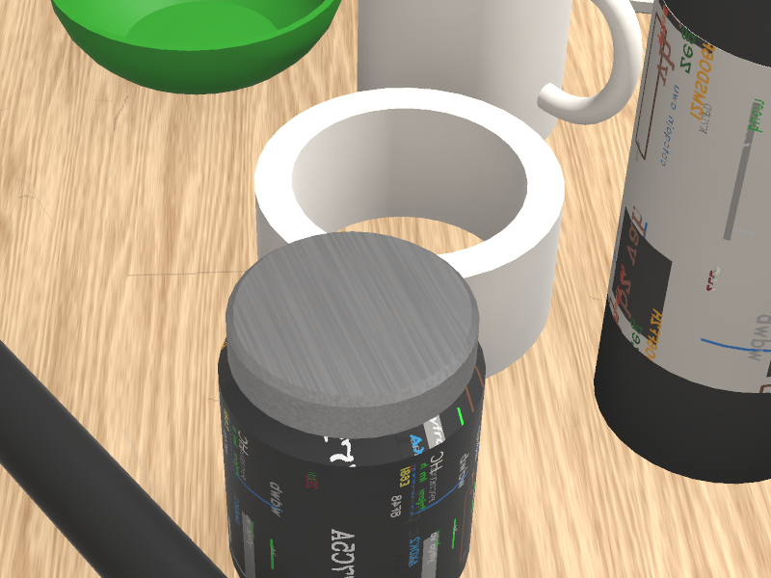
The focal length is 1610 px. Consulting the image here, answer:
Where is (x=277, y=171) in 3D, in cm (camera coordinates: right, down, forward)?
(-3.5, -3.8, 51.7)

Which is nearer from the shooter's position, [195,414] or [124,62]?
[195,414]

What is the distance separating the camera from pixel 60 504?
17.73 inches

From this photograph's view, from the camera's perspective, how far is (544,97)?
590mm

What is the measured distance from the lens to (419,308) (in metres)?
0.403

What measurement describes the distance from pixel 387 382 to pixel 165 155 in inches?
9.55

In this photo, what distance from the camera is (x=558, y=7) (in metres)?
0.571

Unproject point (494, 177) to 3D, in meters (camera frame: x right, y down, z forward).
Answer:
(0.037, -0.038, 0.546)

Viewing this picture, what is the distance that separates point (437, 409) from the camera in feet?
1.287

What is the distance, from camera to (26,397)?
1.551ft

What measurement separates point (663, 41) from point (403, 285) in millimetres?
92

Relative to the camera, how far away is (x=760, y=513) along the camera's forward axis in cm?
47.9

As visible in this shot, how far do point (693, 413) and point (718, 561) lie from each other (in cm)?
4.3

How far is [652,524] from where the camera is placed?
0.475 metres

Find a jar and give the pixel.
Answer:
(351, 411)

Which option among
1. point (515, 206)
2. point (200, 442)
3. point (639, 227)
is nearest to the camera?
point (639, 227)

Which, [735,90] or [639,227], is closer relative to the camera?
[735,90]

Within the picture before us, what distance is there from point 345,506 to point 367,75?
0.784ft
